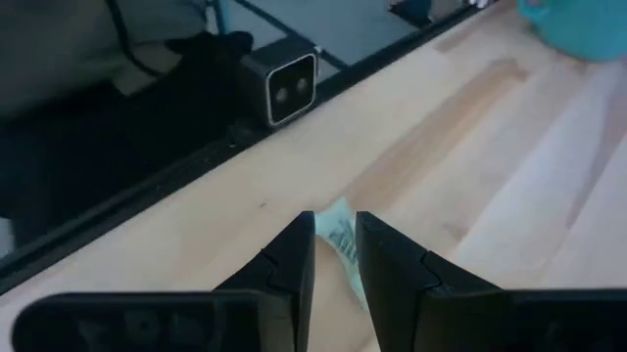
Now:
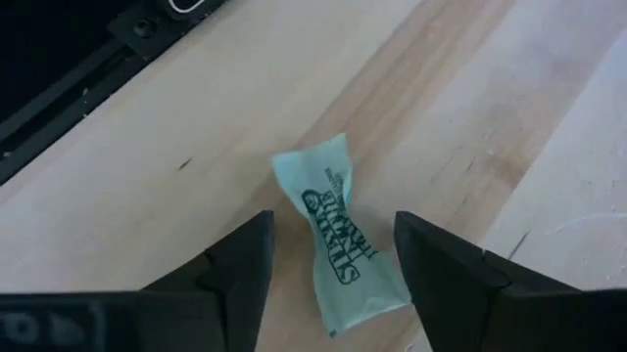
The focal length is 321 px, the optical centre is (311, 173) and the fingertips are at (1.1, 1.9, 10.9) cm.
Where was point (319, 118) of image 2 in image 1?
[344, 188]
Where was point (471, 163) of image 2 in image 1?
[432, 225]
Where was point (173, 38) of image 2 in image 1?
[262, 137]
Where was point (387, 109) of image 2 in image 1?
[385, 187]
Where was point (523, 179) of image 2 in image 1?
[465, 237]
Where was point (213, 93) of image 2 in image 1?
[282, 168]
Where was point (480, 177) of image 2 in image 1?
[438, 233]
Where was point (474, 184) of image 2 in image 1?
[434, 237]
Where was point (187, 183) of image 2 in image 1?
[263, 215]
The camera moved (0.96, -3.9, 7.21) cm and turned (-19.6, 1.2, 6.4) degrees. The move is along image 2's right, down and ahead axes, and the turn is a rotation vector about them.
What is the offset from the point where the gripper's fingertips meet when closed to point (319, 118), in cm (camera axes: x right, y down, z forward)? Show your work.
Match in image 1: (344, 188)
Lens distortion: small
With the camera's turn undone = (344, 188) rotated by (19.6, -1.2, -6.4) degrees = (334, 72)
Parallax in y = 72 − 118 = -46 px
Pixels from centre = 72 − 173 = -101 px
Depth = (focal length × move down − pixels from centre × move ahead) / parallax = (321 × (-3.9) − (-101) × 7.21) / (-46) = (-1251.9 − (-728.21)) / (-46) = -523.69 / (-46) = 11.4 cm
Right of the camera = (x − centre x) × depth / focal length = (319 − 311) × 11.4 / 321 = 0.3 cm
Down from the camera = (y − centre y) × depth / focal length = (118 − 173) × 11.4 / 321 = -2.0 cm
Offset = (right, down, depth) − fingertips = (0.3, -2.0, 11.4) − (1.1, 1.9, 10.9) = (-0.8, -3.9, 0.5) cm
Would the fingertips close on that exact spot? no
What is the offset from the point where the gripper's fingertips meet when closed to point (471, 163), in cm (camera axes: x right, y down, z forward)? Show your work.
Match in image 1: (432, 225)
Lens distortion: small
With the camera's turn undone = (432, 225) rotated by (19.6, -1.2, -6.4) degrees = (424, 101)
Parallax in y = 101 − 163 = -62 px
Pixels from centre = 101 − 173 = -72 px
Depth = (focal length × move down − pixels from centre × move ahead) / parallax = (321 × (-3.9) − (-72) × 7.21) / (-62) = (-1251.9 − (-519.12)) / (-62) = -732.78 / (-62) = 11.8 cm
Right of the camera = (x − centre x) × depth / focal length = (471 − 311) × 11.8 / 321 = 5.9 cm
Down from the camera = (y − centre y) × depth / focal length = (163 − 173) × 11.8 / 321 = -0.4 cm
Offset = (right, down, depth) − fingertips = (5.9, -0.4, 11.8) − (1.1, 1.9, 10.9) = (4.8, -2.3, 0.9) cm
Would the fingertips close on that exact spot? no
